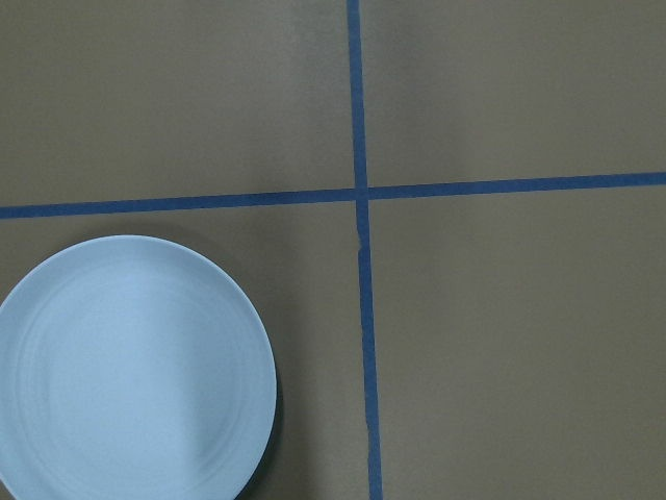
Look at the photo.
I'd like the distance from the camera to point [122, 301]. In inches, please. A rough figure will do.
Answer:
15
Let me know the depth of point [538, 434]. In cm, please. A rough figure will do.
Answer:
37
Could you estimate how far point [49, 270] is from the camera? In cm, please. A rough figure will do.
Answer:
37
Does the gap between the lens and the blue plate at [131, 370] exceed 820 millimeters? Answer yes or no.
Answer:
No
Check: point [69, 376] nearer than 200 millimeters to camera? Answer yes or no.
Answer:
No
